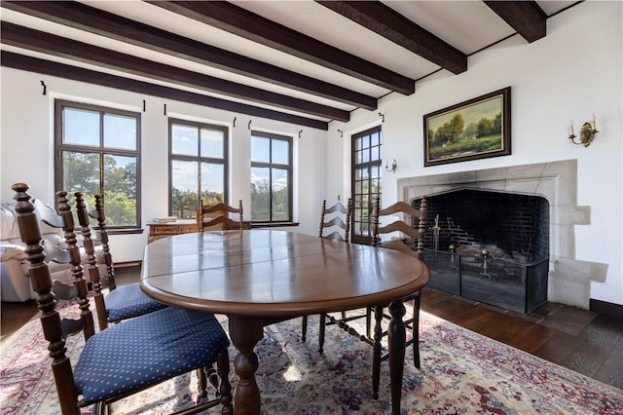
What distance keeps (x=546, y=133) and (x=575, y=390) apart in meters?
2.28

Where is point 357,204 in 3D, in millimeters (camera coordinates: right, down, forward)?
(913, -67, 5273)

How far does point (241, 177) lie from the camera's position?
15.9 ft

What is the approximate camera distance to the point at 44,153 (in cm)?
344

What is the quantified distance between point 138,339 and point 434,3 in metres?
3.19

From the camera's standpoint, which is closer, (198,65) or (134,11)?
(134,11)

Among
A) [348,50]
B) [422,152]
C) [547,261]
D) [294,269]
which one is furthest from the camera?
[422,152]

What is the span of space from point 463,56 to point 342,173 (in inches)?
109

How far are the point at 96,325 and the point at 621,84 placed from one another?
15.3 feet

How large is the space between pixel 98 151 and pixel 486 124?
5.11 m

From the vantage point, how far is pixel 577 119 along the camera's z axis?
2.42 m

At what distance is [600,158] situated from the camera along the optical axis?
7.54 feet

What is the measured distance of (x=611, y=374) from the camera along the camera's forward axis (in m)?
1.50

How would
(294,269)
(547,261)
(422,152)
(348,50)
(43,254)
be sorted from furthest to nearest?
(422,152)
(348,50)
(547,261)
(294,269)
(43,254)

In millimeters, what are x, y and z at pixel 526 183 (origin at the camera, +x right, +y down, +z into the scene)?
(2222, -247, 2764)

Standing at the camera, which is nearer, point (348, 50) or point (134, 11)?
point (134, 11)

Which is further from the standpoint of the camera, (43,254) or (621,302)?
(621,302)

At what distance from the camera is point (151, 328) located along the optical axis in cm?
107

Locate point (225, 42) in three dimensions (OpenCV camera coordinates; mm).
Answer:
(-940, -1800, 2912)

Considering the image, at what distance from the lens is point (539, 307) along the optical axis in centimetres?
246

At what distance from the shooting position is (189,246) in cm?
162

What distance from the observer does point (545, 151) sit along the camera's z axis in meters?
2.63

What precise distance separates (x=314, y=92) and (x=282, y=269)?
11.0 ft
